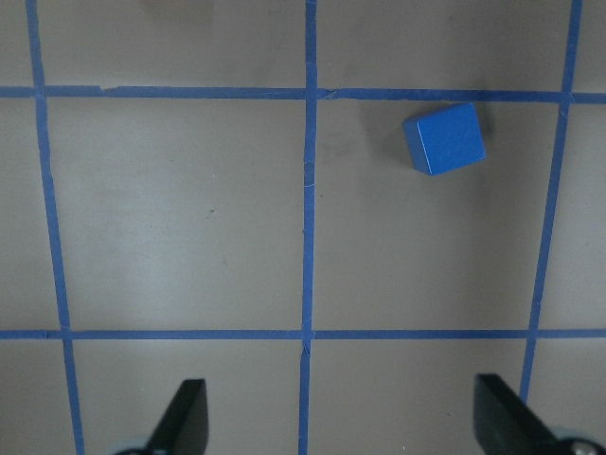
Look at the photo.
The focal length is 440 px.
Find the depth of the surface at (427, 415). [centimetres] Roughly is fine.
About 48cm from the camera.
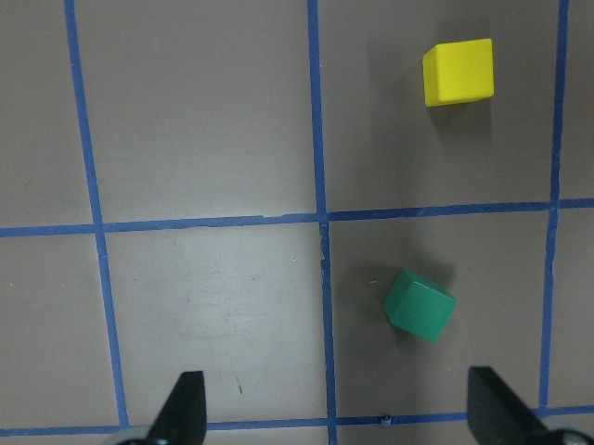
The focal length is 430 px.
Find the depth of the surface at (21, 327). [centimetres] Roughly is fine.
About 48cm from the camera.
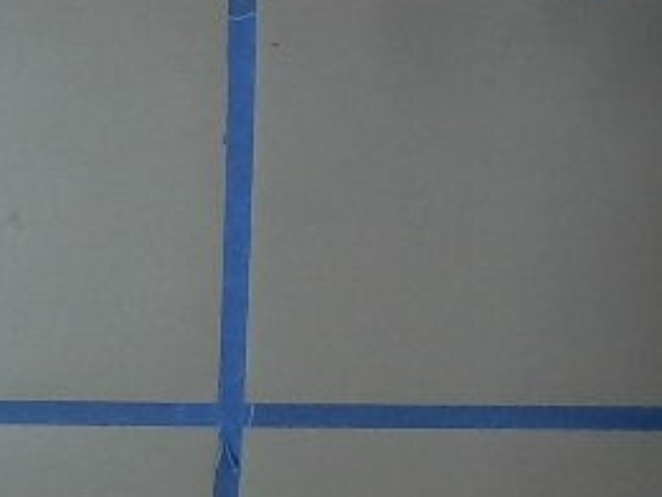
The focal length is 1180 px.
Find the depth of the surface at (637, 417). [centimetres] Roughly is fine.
About 48cm from the camera.
